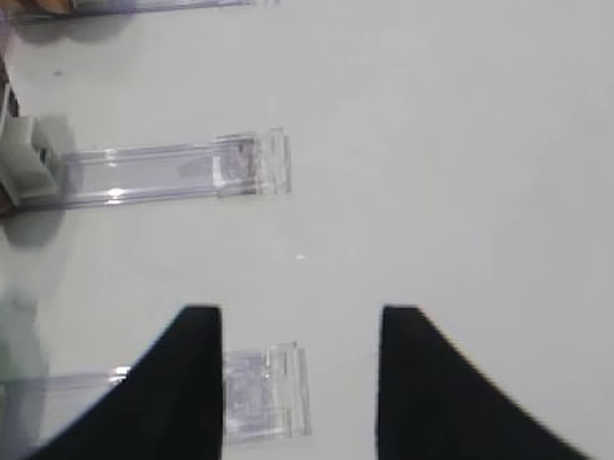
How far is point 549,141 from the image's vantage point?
0.41m

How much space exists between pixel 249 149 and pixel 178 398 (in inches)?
12.64

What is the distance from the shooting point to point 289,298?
1.166 feet

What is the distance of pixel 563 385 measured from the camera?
1.093 feet

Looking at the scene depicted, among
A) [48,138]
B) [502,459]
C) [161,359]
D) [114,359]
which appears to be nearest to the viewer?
[502,459]

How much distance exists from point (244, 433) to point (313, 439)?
0.03 meters

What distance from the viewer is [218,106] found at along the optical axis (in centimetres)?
42.2

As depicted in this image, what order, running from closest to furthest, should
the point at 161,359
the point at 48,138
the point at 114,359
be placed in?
1. the point at 161,359
2. the point at 114,359
3. the point at 48,138

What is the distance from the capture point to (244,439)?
1.053 feet

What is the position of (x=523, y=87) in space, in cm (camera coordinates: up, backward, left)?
(7.8, -42.8, -11.9)

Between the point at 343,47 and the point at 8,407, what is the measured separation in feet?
0.85

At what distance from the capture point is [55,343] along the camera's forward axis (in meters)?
0.35

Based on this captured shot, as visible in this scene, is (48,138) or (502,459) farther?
(48,138)

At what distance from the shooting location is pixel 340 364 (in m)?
0.34

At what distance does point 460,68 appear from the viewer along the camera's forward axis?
437 mm

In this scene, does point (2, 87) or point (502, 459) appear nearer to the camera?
point (502, 459)

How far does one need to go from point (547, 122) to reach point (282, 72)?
0.15 m

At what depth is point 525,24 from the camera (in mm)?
455

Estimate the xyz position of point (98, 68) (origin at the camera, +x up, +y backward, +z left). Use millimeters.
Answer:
(92, -439, 118)

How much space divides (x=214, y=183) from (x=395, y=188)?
0.09m

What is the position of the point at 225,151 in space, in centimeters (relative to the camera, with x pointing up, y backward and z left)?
(4.1, -40.4, 4.3)

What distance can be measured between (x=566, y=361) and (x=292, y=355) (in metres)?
0.12

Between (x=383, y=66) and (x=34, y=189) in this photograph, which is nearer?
(x=34, y=189)
